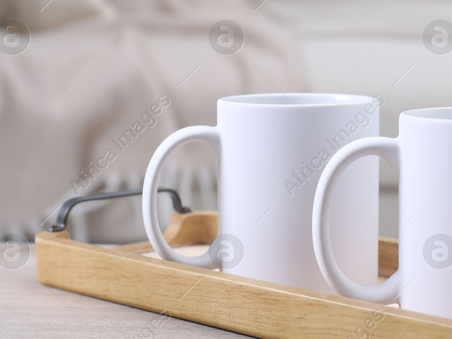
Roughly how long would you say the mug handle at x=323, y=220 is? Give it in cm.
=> 6.9 cm
